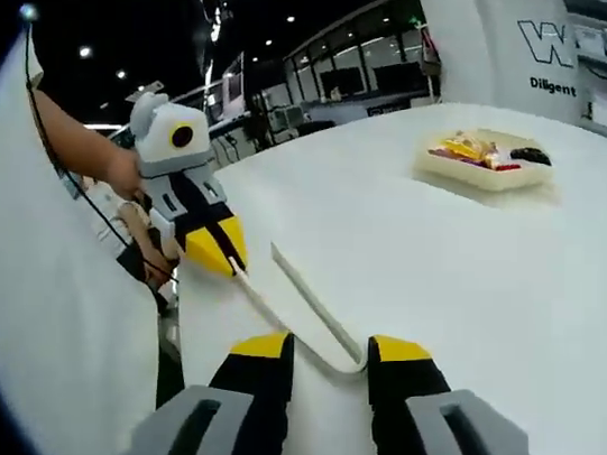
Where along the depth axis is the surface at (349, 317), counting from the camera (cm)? 13.7 centimeters
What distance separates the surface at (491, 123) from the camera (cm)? 45.5 centimeters
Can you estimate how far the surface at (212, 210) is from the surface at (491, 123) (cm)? 70.4 centimeters
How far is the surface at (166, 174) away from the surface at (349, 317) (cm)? 21.6 centimeters
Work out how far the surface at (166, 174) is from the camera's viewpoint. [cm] 21.2 centimeters
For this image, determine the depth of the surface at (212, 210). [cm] 20.8 centimeters
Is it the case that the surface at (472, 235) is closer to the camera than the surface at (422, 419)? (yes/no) no
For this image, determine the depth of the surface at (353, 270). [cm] 17.2 centimeters
